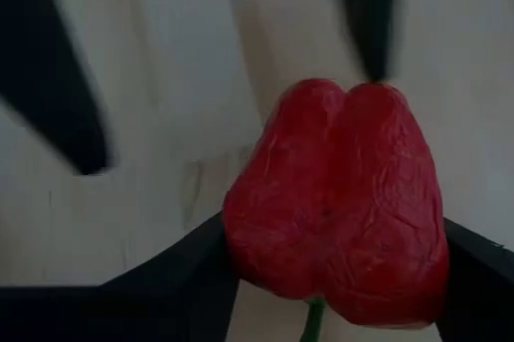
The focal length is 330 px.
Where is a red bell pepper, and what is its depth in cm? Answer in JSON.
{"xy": [333, 216], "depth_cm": 7.6}
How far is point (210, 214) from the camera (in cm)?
14.3
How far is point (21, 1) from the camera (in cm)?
7.1
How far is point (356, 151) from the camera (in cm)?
8.0
